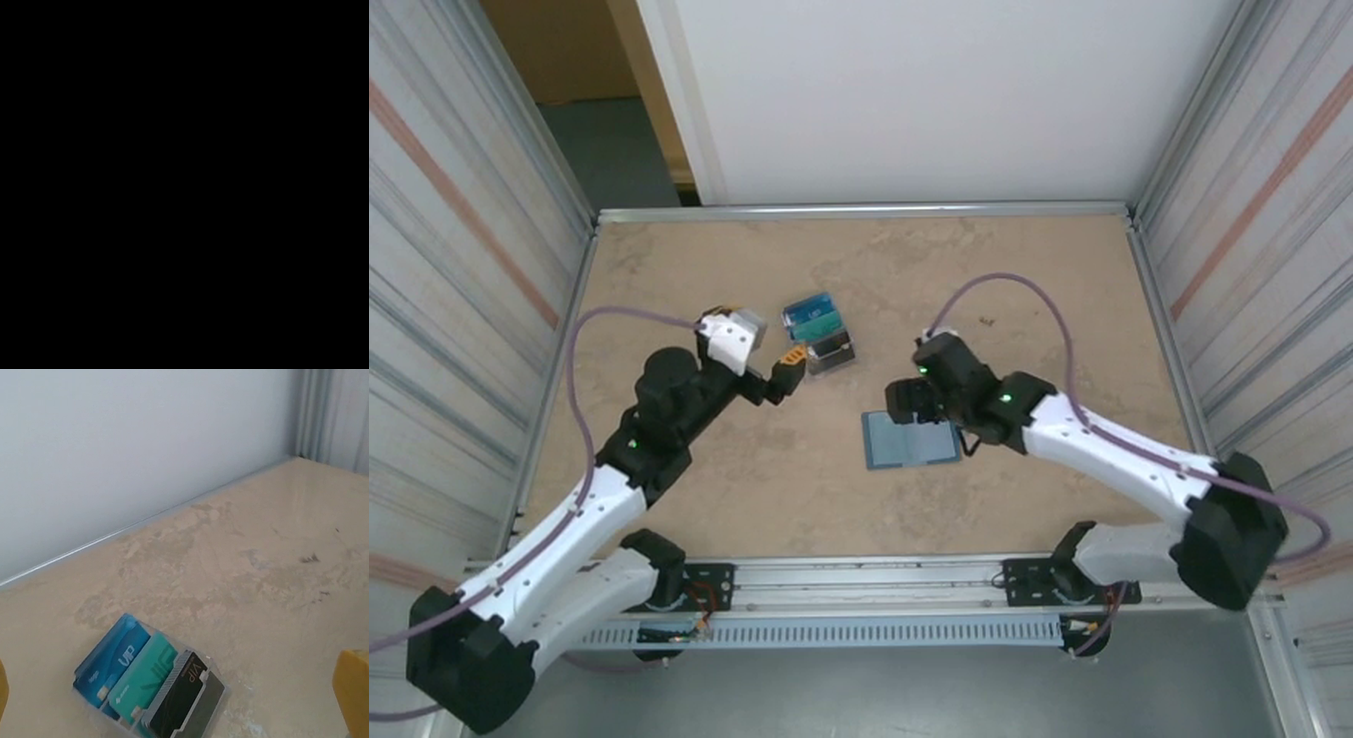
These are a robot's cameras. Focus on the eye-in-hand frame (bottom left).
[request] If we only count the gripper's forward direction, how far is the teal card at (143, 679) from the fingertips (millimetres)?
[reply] 162
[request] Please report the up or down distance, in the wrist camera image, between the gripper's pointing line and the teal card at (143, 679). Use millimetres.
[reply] down 184
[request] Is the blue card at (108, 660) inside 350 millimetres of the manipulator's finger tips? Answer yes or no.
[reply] yes
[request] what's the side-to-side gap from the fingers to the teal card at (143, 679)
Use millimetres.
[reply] left 21
